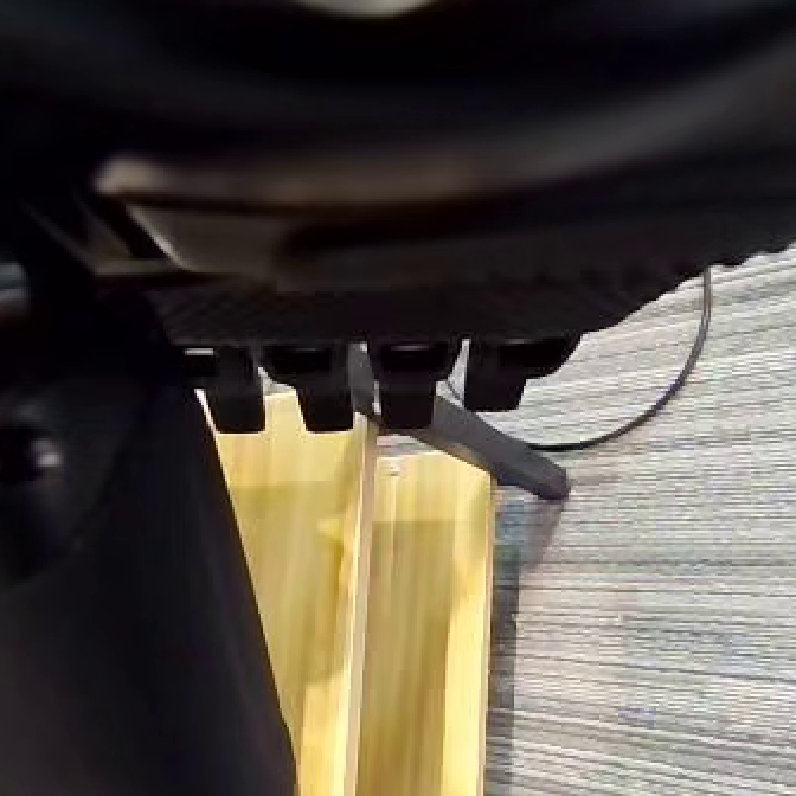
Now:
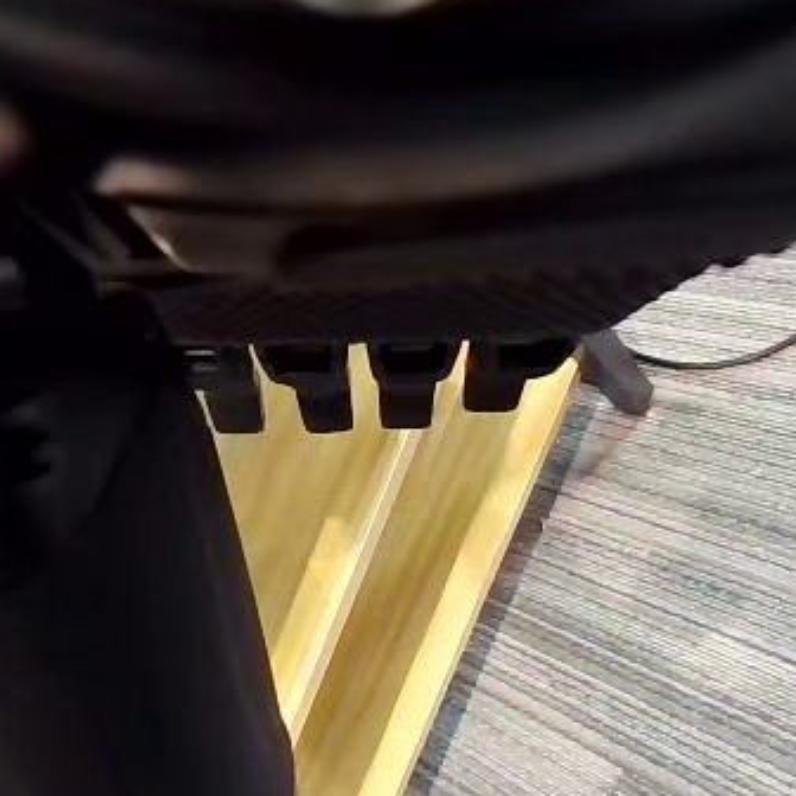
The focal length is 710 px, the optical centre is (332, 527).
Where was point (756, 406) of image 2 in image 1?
[663, 459]
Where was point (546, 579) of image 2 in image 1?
[537, 672]
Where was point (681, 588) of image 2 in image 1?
[665, 643]
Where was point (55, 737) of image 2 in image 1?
on the gripper
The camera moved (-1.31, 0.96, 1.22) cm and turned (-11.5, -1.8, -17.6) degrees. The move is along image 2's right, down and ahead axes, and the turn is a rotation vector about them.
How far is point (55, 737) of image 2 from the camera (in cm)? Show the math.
Match in image 1: it moves with the camera, so can't triangulate
Depth by eye ≈ 5.3 cm
